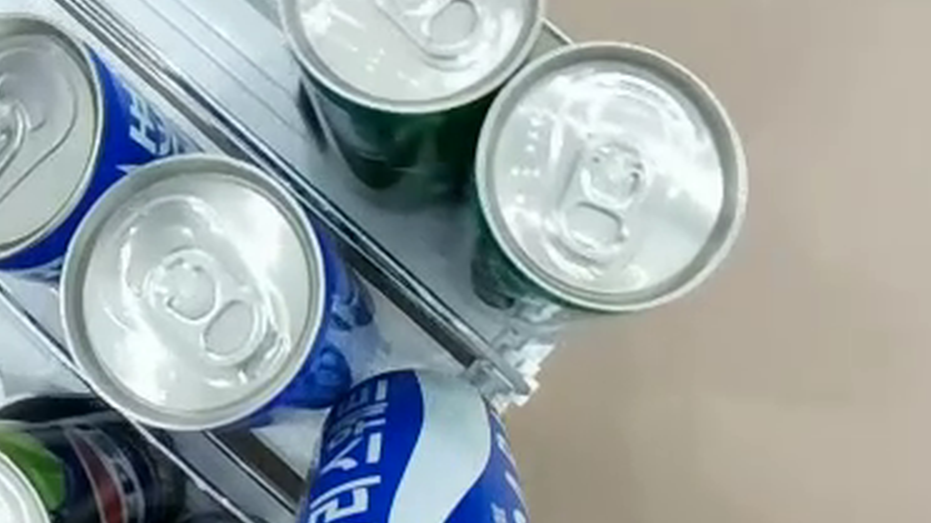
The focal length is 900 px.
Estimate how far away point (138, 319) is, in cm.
16.5
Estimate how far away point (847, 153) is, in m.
0.31
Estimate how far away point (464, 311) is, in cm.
30.1
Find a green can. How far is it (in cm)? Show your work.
Position in the image: (614, 183)
Endpoints: (610, 43), (610, 311)
Apparent size = 311 - 43 = 268 px
Actual size ~ 5.2 cm
Depth = focal length * actual size / apparent size = 900 * 5.2 / 268 = 17.5 cm
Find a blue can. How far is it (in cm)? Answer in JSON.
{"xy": [18, 126], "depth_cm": 16.7}
